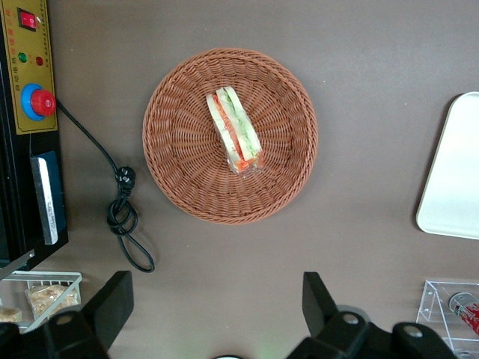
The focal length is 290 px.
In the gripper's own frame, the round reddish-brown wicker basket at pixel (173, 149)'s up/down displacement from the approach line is 2.0 in up.
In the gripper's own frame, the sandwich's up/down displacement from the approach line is 3.2 in up.
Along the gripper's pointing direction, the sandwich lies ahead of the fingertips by 11.6 in.
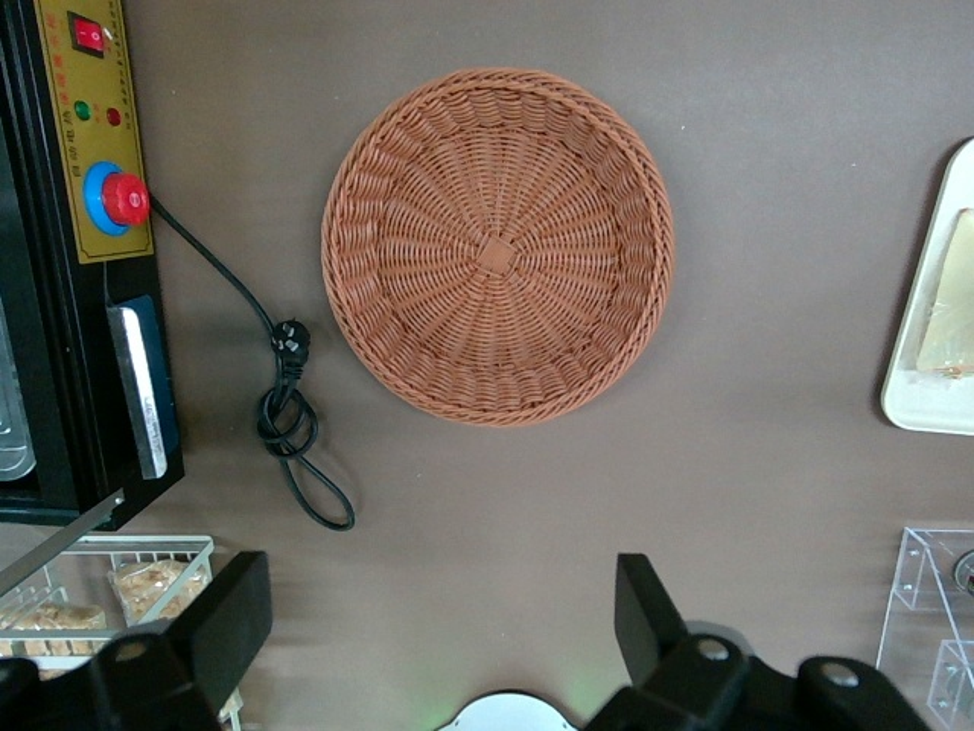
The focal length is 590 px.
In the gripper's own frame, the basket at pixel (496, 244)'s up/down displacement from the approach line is 4.1 in up.
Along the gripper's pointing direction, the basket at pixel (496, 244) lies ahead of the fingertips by 15.1 in.
